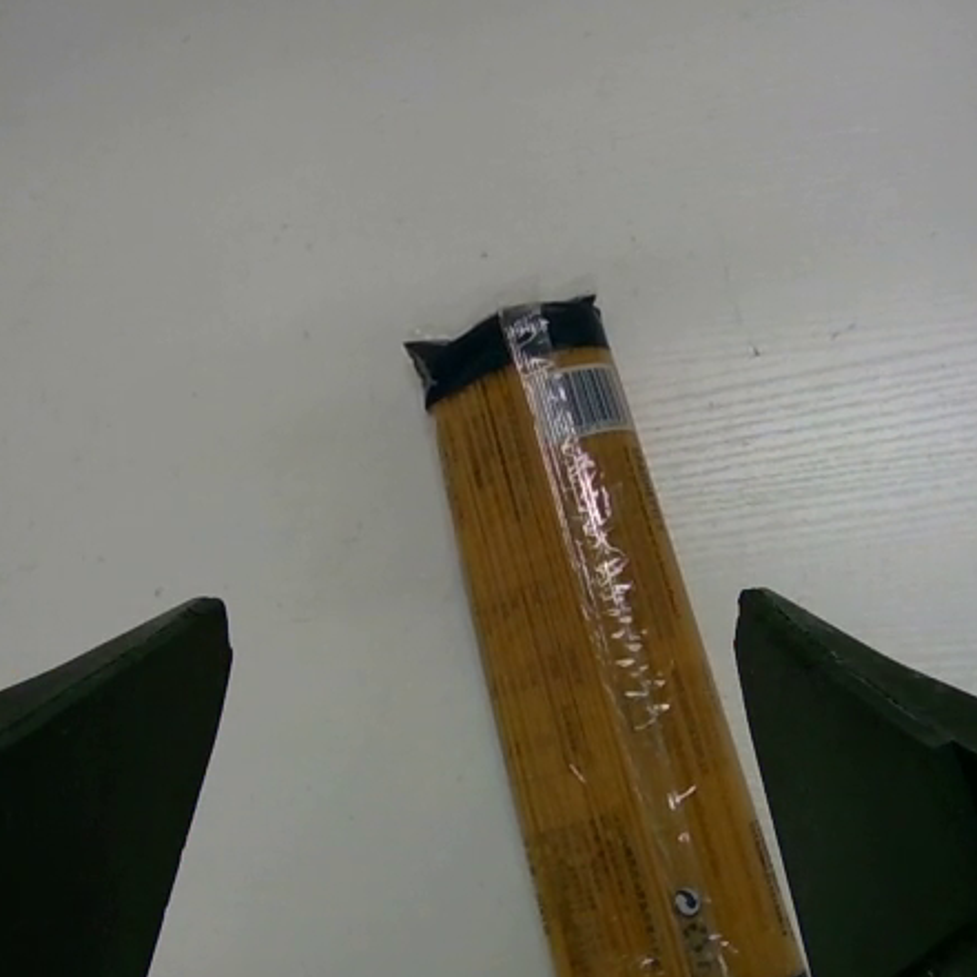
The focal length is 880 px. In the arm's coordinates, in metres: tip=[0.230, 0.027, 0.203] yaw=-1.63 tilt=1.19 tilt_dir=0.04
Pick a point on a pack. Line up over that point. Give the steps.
Pack: at (597, 714)
Where the gripper would land: (611, 687)
Error right in the picture ≈ -0.004 m
Error up in the picture ≈ -0.009 m
Picture right, in the arm's axes = (cos(yaw), sin(yaw)) = (cos(-1.63), sin(-1.63)) = (-0.059, -0.998)
Picture up, in the arm's axes = (-sin(yaw), cos(yaw)) = (0.998, -0.059)
Move = error right · picture right + error up · picture up = -0.004 · (-0.059, -0.998) + (-0.009) · (0.998, -0.059) = (-0.009, 0.005) m
New position = tip + move = (0.230, 0.027) + (-0.009, 0.005) = (0.221, 0.032) m
Distance to move = √((-0.009)² + 0.005²) = 0.010 m
Lined up before moving (within 0.02 m)? 0.010 < 0.02, so yes
